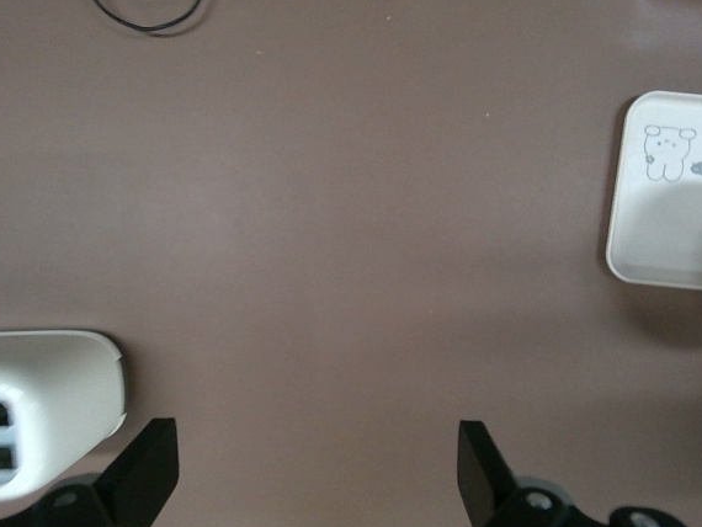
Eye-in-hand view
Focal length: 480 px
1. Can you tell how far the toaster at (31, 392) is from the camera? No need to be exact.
Around 17 in.
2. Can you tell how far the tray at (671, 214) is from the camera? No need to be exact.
Around 22 in.
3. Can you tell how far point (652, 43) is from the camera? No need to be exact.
Around 22 in.
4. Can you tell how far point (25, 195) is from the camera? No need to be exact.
Around 22 in.
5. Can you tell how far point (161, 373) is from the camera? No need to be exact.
Around 23 in.
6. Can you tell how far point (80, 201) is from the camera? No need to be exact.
Around 22 in.
